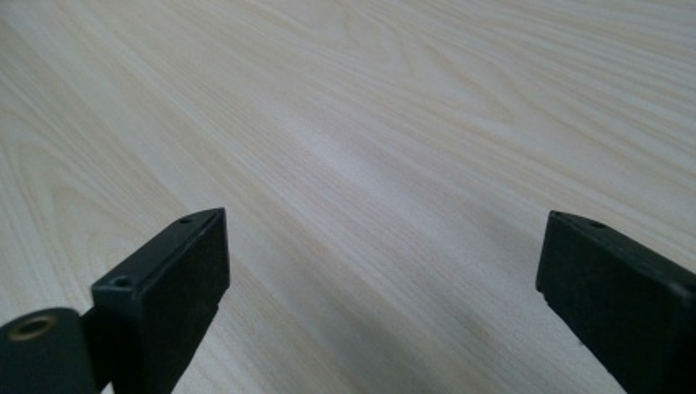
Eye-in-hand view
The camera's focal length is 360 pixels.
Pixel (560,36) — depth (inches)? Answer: Approximately 7.6 in.
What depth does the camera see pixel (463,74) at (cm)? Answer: Approximately 18.6 cm.
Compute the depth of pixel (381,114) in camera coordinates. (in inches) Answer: Approximately 7.0 in.
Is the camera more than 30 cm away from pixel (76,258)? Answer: No.
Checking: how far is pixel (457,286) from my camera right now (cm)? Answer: Approximately 13.4 cm.
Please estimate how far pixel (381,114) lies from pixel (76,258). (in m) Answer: Approximately 0.154 m.
